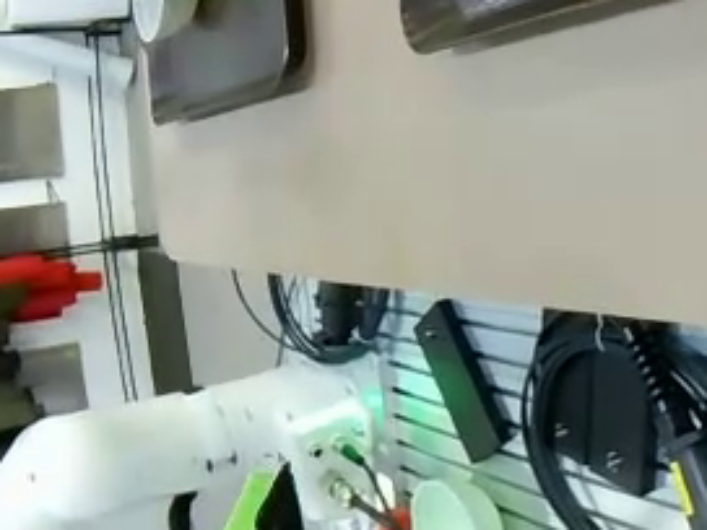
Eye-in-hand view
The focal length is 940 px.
### Need depth of the spot at 126,97 from the camera.
[A] 9.48 m
[B] 6.30 m
[C] 4.18 m
[D] 2.78 m
[C] 4.18 m

### What depth does the camera see the spot at 276,188 at?
[A] 0.84 m
[B] 0.38 m
[A] 0.84 m

### Estimate the camera's range to the spot at 120,359.
[A] 6.41 m
[B] 1.82 m
[C] 2.77 m
[D] 4.22 m
[D] 4.22 m

